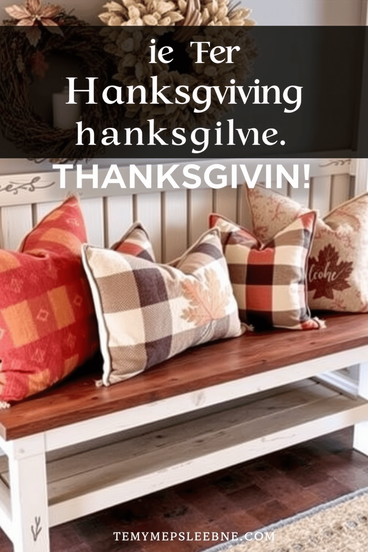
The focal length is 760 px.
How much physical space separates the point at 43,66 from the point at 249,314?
0.96 metres

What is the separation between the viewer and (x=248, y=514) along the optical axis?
2279 millimetres

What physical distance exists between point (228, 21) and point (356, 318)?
40.2 inches

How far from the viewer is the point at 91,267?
193 cm

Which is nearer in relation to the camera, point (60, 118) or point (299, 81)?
point (60, 118)

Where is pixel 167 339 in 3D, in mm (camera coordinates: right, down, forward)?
(-44, 169, 2039)

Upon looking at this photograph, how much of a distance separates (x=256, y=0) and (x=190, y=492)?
161 cm

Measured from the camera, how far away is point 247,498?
2367mm

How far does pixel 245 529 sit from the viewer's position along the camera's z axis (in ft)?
7.23

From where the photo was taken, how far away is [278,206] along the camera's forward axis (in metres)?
2.58

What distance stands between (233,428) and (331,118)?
1219 millimetres

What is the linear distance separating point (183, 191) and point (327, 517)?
3.65ft

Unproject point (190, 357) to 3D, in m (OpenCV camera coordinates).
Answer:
(0.02, 0.23, 2.16)

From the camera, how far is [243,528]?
221cm

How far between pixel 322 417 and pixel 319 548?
442mm

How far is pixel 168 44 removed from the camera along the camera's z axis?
2.29 meters

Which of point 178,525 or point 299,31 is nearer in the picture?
point 178,525

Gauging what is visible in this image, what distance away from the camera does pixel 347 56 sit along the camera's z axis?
9.18 feet

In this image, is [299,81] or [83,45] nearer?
[83,45]

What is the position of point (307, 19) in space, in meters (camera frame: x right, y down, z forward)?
(0.43, -0.89, 2.66)

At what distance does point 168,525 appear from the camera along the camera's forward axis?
222 centimetres
